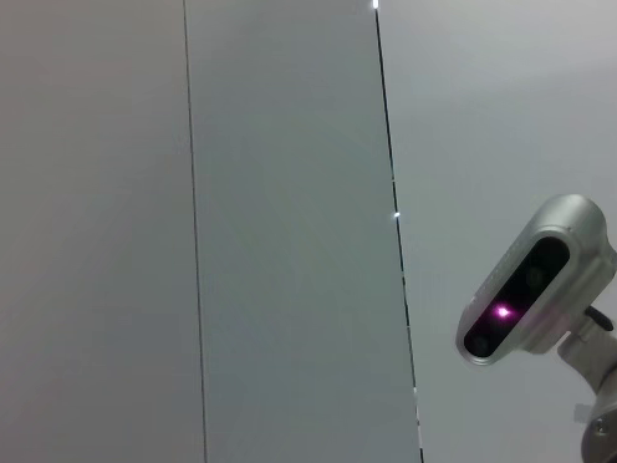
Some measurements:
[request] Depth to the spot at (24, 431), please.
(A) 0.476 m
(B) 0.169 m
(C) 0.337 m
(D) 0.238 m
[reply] A
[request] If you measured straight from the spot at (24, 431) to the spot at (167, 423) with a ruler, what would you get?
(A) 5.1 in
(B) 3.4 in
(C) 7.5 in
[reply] A
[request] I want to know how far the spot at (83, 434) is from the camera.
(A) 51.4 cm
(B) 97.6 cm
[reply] A
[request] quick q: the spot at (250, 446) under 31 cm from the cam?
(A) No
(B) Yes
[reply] A
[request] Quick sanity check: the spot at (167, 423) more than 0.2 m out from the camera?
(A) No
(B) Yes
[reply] B
